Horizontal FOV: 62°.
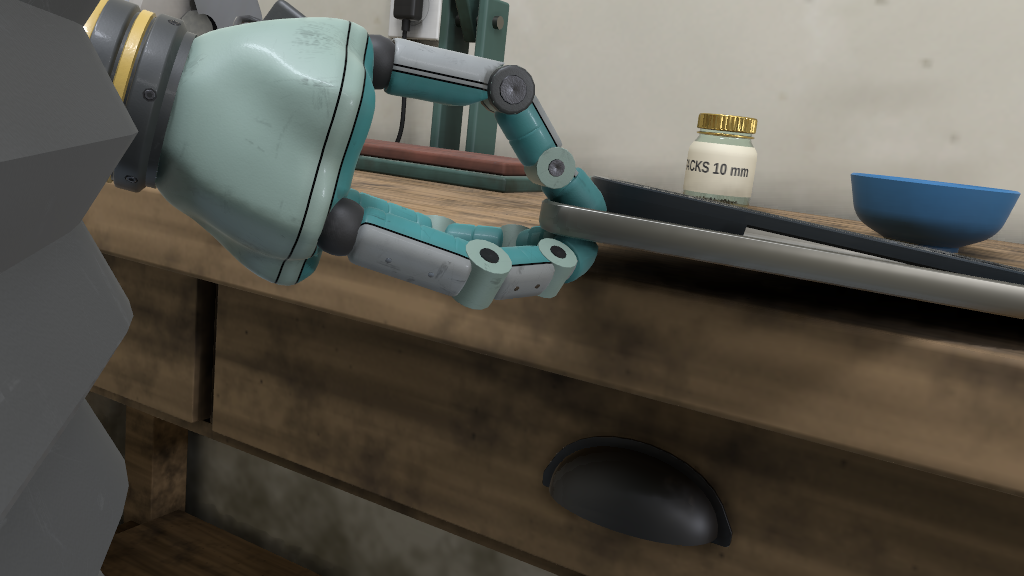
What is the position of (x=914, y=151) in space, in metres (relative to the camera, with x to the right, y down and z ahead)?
(0.408, -0.138, 0.864)

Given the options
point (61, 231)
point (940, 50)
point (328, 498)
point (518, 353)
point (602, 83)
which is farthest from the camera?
point (328, 498)

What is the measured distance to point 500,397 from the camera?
0.47 m

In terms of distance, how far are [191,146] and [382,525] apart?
1098mm

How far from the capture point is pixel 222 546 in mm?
1334

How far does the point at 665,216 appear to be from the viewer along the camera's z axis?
0.37 meters

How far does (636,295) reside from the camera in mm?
364

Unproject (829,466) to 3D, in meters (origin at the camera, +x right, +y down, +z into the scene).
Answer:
(0.144, 0.081, 0.386)

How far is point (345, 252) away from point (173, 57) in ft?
0.26

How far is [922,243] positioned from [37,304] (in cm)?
63.6

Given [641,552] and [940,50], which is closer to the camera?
[641,552]

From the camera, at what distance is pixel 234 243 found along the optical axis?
29.2cm

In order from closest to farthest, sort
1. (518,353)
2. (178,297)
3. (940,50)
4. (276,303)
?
1. (518,353)
2. (276,303)
3. (178,297)
4. (940,50)

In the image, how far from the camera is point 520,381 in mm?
464

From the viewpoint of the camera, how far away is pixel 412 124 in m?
1.17

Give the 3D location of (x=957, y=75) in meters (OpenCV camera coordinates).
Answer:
(0.438, -0.209, 0.837)

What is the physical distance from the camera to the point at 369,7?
1.19m

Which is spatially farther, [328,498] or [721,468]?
[328,498]

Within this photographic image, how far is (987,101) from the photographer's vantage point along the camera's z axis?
32.55 inches

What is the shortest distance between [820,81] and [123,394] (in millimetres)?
735

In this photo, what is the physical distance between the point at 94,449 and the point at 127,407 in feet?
4.35

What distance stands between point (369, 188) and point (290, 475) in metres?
0.84

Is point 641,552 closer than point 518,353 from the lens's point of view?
No
